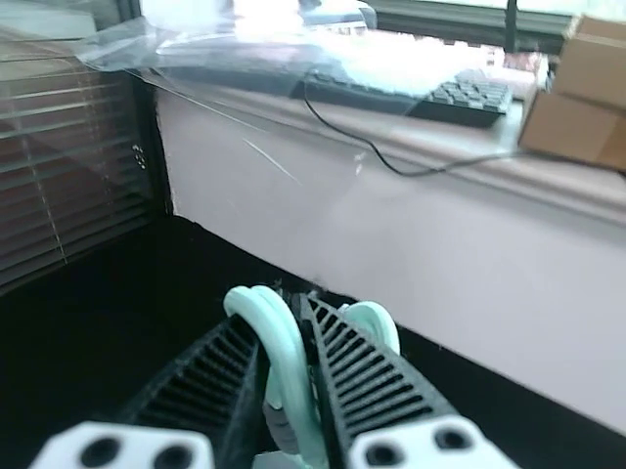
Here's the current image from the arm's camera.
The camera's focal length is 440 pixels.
point (62, 453) distance from the pale wall near (439, 243) (mm):
440
depth of point (123, 167) (mm):
629
farther one between the pale wall near (439, 243) and point (139, 221):
point (139, 221)
greater camera distance (point (62, 453), point (576, 348)):
point (576, 348)
point (475, 454) camera distance (mm):
71
